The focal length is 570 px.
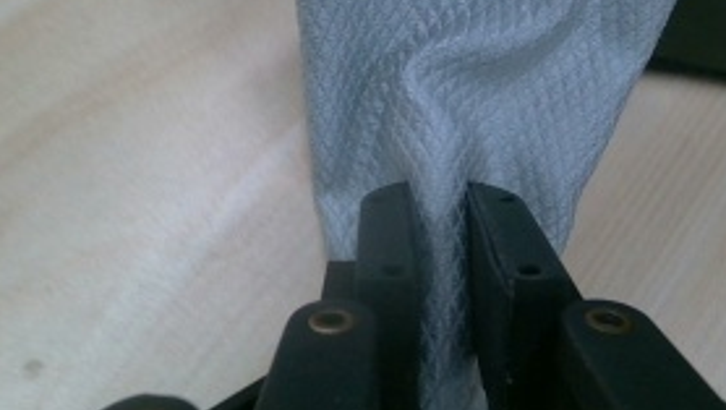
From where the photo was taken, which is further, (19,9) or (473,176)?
(19,9)

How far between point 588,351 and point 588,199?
0.078 metres

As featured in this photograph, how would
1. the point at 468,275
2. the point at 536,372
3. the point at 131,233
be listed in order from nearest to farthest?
the point at 536,372 → the point at 468,275 → the point at 131,233

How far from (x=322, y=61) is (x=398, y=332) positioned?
0.048 meters

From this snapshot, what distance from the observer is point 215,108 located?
12.7 cm

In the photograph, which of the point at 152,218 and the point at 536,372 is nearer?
the point at 536,372

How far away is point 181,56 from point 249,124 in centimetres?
2.2

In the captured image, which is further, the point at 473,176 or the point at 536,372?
the point at 473,176

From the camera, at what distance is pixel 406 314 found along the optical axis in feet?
0.247

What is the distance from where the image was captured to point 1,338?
110mm

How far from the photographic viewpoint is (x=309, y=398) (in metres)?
0.059

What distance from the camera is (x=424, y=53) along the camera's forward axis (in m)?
0.096

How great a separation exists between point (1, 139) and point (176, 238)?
4.2cm

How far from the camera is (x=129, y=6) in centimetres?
13.1

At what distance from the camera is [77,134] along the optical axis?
0.399ft

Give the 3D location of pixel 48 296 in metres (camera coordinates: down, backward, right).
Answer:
(0.018, -0.113, -0.061)

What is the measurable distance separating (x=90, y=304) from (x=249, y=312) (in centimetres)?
3.1

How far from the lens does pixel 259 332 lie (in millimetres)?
117

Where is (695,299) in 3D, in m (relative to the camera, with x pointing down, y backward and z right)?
(0.022, -0.132, 0.079)

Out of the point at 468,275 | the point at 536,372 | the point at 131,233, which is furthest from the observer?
the point at 131,233

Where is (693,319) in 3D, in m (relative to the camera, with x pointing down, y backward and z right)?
(0.027, -0.130, 0.078)

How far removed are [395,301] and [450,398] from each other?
0.029m

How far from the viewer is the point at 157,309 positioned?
0.378 ft
